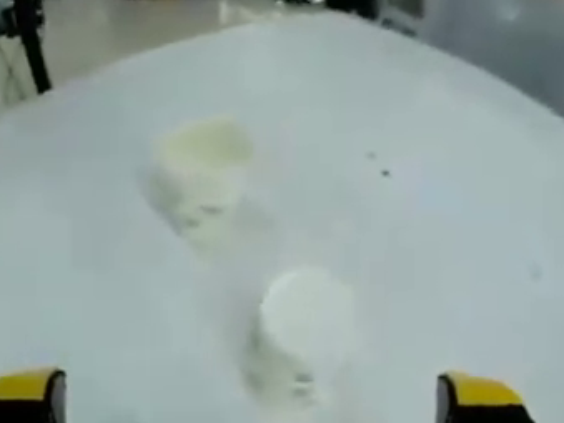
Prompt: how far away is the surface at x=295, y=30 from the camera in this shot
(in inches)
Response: Its depth is about 28.9 inches.

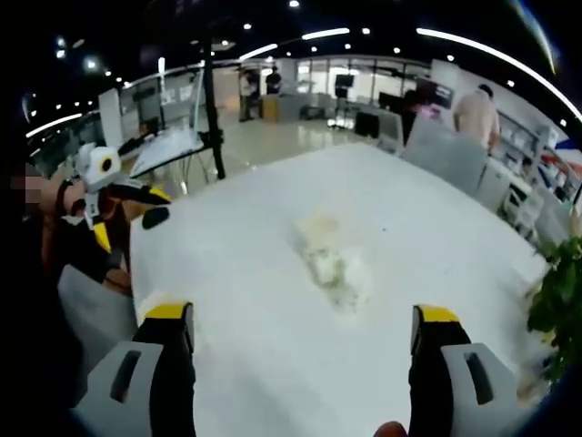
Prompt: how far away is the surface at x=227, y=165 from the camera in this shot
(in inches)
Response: Its depth is about 109.7 inches.

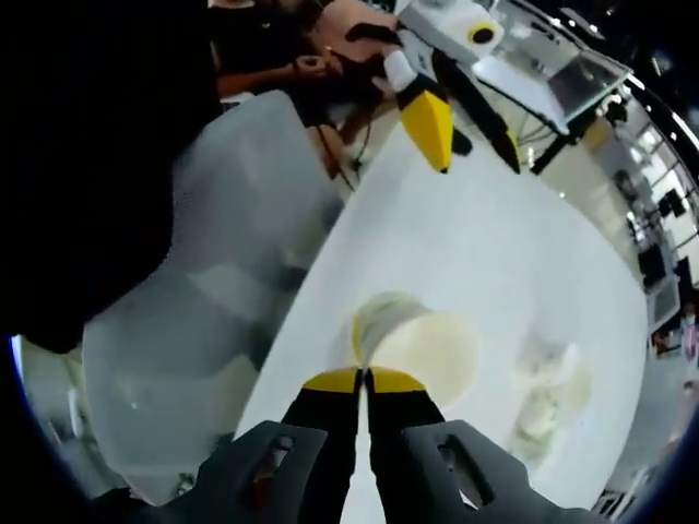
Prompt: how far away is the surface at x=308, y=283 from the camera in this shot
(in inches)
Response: Its depth is about 10.5 inches.

